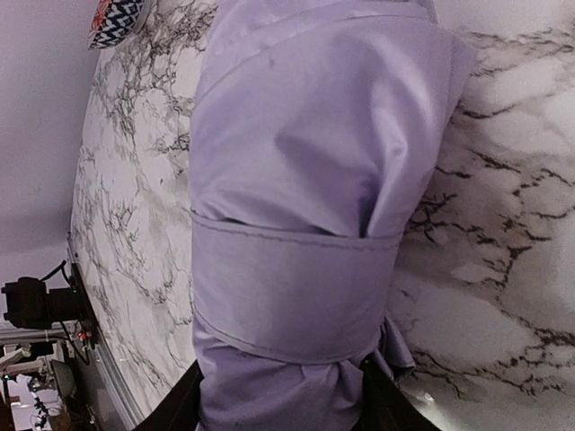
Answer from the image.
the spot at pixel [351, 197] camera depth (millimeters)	69
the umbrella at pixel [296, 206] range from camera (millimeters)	68
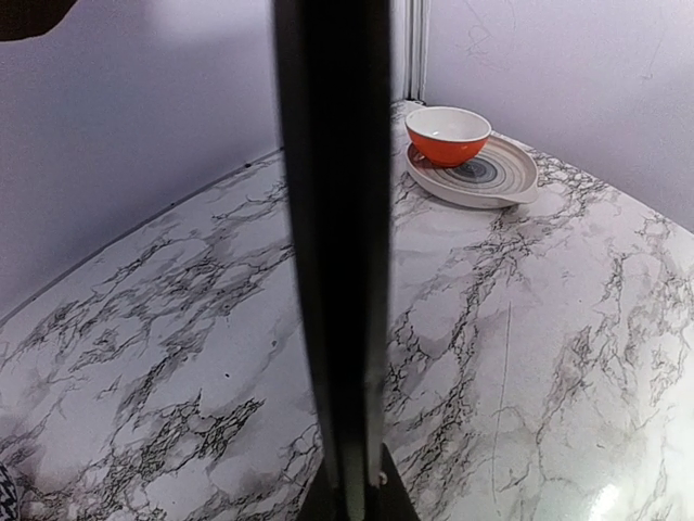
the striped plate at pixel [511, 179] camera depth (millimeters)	459
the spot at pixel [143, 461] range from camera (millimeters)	234
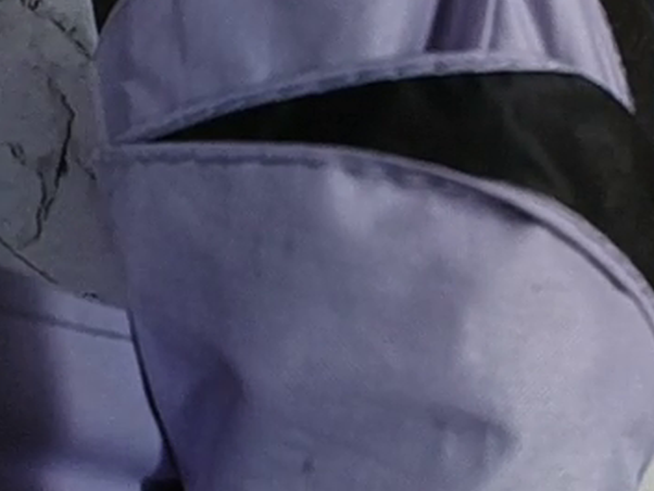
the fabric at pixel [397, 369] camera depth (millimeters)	45
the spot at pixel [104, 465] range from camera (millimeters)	110
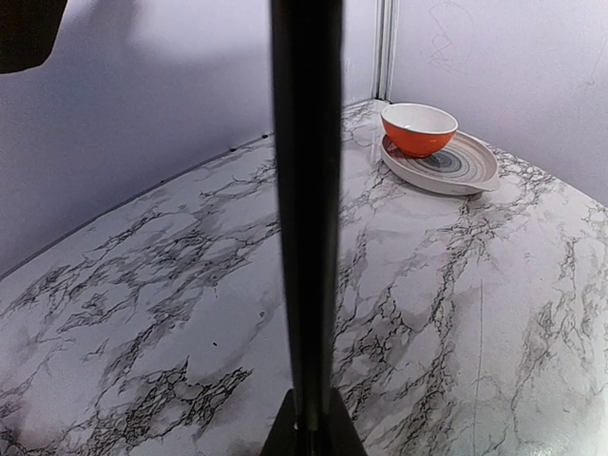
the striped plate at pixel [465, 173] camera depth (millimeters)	430
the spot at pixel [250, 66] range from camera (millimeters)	483
